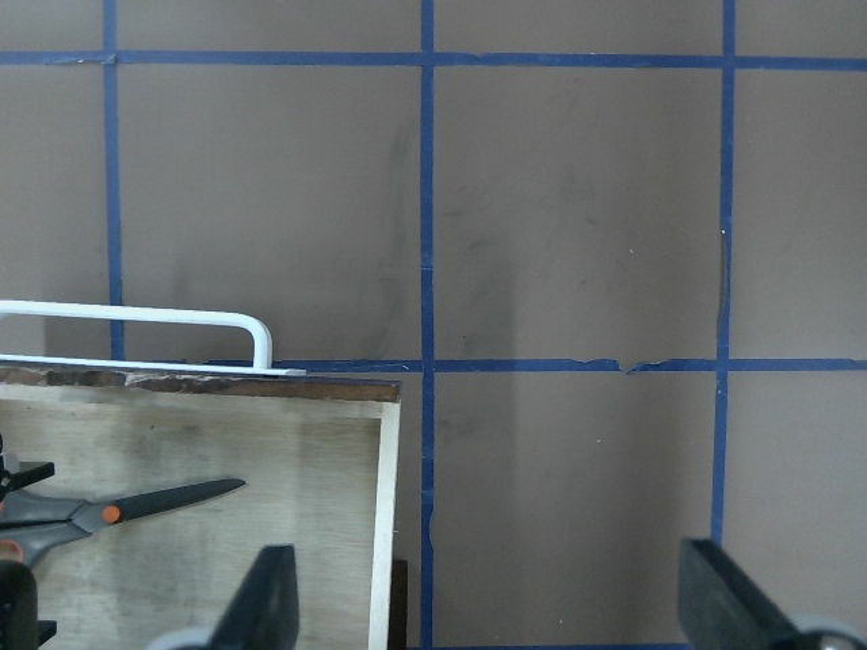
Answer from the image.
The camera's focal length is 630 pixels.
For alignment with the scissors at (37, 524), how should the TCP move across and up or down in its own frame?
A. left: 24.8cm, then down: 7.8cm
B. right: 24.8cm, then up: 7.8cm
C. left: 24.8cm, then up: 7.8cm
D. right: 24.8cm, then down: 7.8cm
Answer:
A
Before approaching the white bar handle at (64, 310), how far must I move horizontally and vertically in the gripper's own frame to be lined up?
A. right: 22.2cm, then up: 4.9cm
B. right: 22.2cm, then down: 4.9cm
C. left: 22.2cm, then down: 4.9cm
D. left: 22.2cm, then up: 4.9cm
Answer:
D
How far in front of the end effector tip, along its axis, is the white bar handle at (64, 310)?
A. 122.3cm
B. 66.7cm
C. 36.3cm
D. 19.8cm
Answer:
D
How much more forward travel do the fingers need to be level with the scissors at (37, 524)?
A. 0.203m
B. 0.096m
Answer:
A
